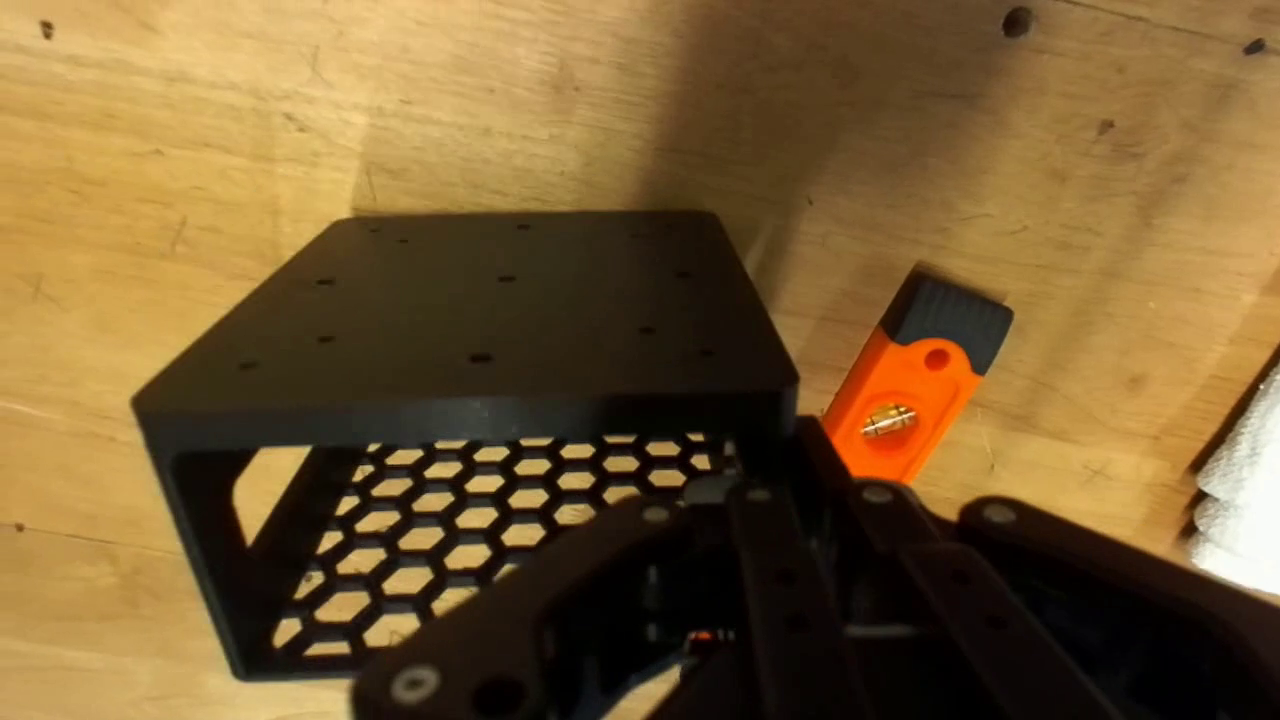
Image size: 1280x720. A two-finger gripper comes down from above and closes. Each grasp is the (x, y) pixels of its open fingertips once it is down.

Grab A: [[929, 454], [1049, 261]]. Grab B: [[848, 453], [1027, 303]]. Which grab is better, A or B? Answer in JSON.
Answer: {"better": "B", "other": "slips"}

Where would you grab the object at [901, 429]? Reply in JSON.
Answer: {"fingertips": [[836, 345], [977, 396]]}

